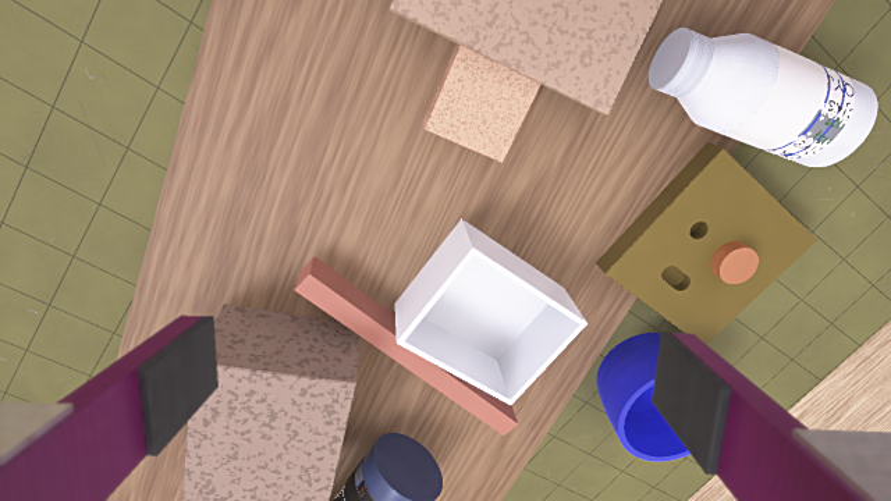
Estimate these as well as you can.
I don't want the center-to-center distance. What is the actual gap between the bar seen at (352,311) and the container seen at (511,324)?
Around 0.6 cm

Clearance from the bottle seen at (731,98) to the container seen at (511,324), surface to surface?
Around 11.5 cm

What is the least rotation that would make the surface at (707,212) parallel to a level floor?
Around 0°

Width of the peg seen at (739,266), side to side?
Around 2.4 cm

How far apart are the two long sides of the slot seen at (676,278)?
Around 1.1 cm

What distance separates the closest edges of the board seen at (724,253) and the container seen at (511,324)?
Around 2.5 cm

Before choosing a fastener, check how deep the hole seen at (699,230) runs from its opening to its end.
Around 1.0 cm

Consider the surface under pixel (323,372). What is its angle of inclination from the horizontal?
Around 89°

